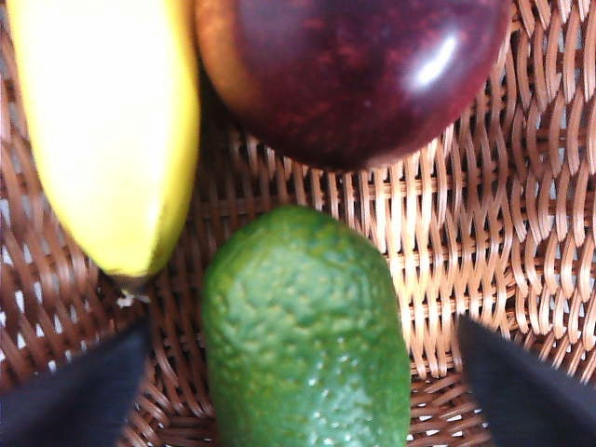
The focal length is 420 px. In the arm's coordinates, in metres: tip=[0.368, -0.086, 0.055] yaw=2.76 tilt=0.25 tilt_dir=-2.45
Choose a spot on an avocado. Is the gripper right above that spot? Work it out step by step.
Avocado: pixel (304, 335)
Where the gripper would land: (308, 325)
Gap right in the picture ≈ -0.005 m
Gap up in the picture ≈ 0.010 m (measured in the arm's xy plane; from this camera angle, the point appears below the landing spot)
Picture right, in the arm's axes = (cos(yaw), sin(yaw)) = (cos(2.76), sin(2.76)) = (-0.928, 0.372)
Picture up, in the arm's axes = (-sin(yaw), cos(yaw)) = (-0.372, -0.928)
Move = gap right × picture right + gap up × picture up = -0.005 × (-0.928, 0.372) + 0.010 × (-0.372, -0.928) = (0.001, -0.011) m
Target = tip + move = (0.368, -0.086) + (0.001, -0.011) = (0.369, -0.097) m
Length of the move = √(0.001² + (-0.011)²) = 0.011 m
Lined up (within 0.02 m)? 0.011 < 0.02, so yes
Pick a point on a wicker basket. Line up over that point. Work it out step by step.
Wicker basket: pixel (484, 232)
Where the gripper would land: (308, 325)
Gap right in the picture ≈ 0.067 m
Gap up in the picture ≈ 0.021 m
Picture right, in the arm's axes = (cos(yaw), sin(yaw)) = (cos(2.76), sin(2.76)) = (-0.928, 0.372)
Picture up, in the arm's axes = (-sin(yaw), cos(yaw)) = (-0.372, -0.928)
Move = gap right × picture right + gap up × picture up = 0.067 × (-0.928, 0.372) + 0.021 × (-0.372, -0.928) = (-0.070, 0.005) m
Target = tip + move = (0.368, -0.086) + (-0.070, 0.005) = (0.298, -0.081) m
Length of the move = √((-0.070)² + 0.005²) = 0.070 m
Lined up to begin with (within 0.02 m)? 0.070 ≥ 0.02, so no
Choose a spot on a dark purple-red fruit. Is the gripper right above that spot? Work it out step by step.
Dark purple-red fruit: pixel (354, 75)
Where the gripper would land: (308, 325)
Gap right in the picture ≈ 0.005 m
Gap up in the picture ≈ 0.062 m
Picture right, in the arm's axes = (cos(yaw), sin(yaw)) = (cos(2.76), sin(2.76)) = (-0.928, 0.372)
Picture up, in the arm's axes = (-sin(yaw), cos(yaw)) = (-0.372, -0.928)
Move = gap right × picture right + gap up × picture up = 0.005 × (-0.928, 0.372) + 0.062 × (-0.372, -0.928) = (-0.028, -0.056) m
Target = tip + move = (0.368, -0.086) + (-0.028, -0.056) = (0.340, -0.142) m
Length of the move = √((-0.028)² + (-0.056)²) = 0.063 m
Lined up (within 0.02 m)? 0.063 ≥ 0.02, so no
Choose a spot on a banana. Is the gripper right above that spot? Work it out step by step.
Banana: pixel (113, 129)
Where the gripper would land: (308, 325)
Gap right in the picture ≈ -0.046 m
Gap up in the picture ≈ 0.055 m
Picture right, in the arm's axes = (cos(yaw), sin(yaw)) = (cos(2.76), sin(2.76)) = (-0.928, 0.372)
Picture up, in the arm's axes = (-sin(yaw), cos(yaw)) = (-0.372, -0.928)
Move = gap right × picture right + gap up × picture up = -0.046 × (-0.928, 0.372) + 0.055 × (-0.372, -0.928) = (0.022, -0.068) m
Target = tip + move = (0.368, -0.086) + (0.022, -0.068) = (0.390, -0.154) m
Length of the move = √(0.022² + (-0.068)²) = 0.071 m
Lined up (within 0.02 m)? 0.071 ≥ 0.02, so no
